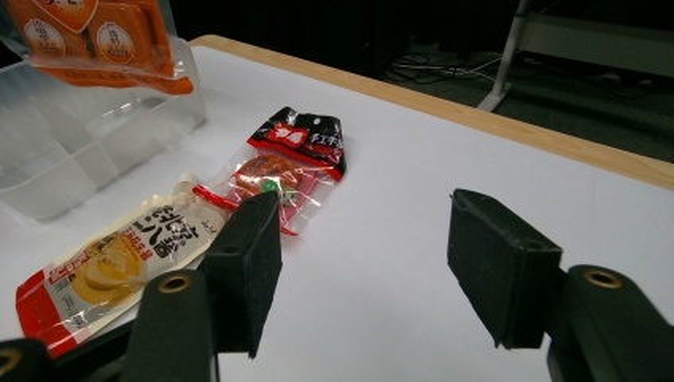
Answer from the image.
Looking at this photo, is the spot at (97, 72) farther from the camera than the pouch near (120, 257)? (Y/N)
Y
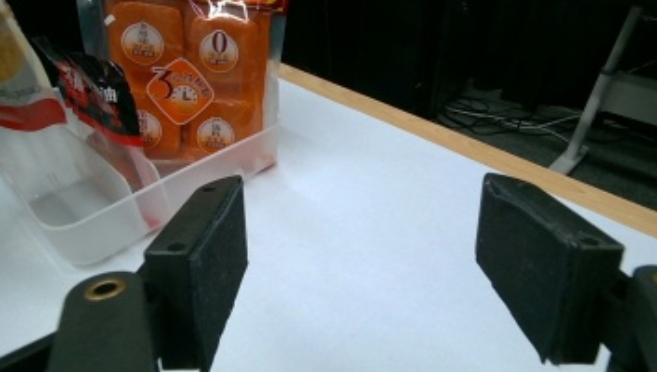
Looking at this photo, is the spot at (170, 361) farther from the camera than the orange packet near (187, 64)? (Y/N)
N
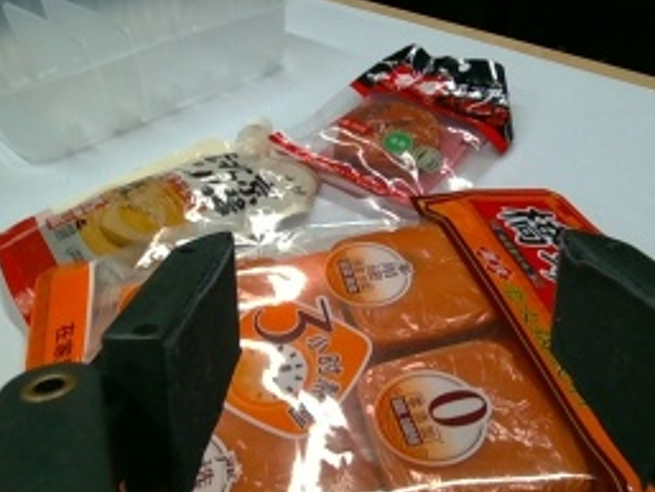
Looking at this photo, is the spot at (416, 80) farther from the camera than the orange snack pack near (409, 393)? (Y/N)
Y
